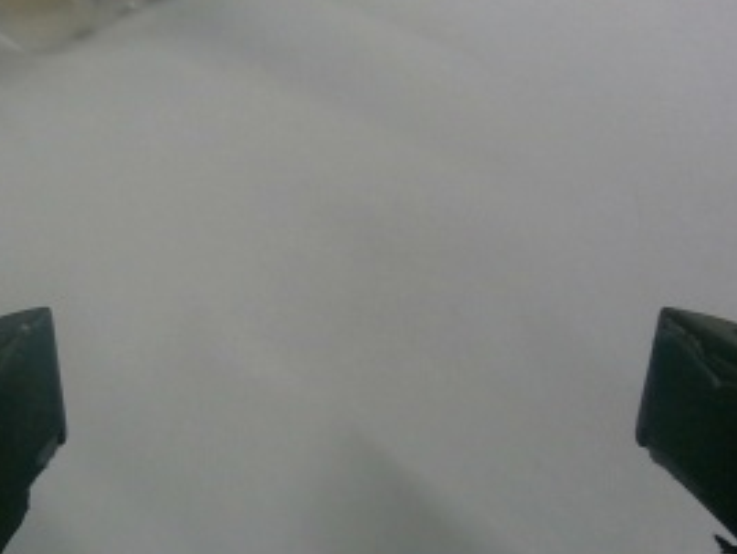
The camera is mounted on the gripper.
the point at (719, 393) depth from viewpoint: 7.9 centimeters.
the point at (335, 489) depth from viewpoint: 14.7 centimeters.
the point at (204, 201) depth from viewpoint: 20.2 centimeters.
the point at (669, 122) depth from viewpoint: 23.9 centimeters.
the point at (478, 152) depth from viewpoint: 22.4 centimeters.
the point at (346, 146) depth from viewpoint: 22.2 centimeters.
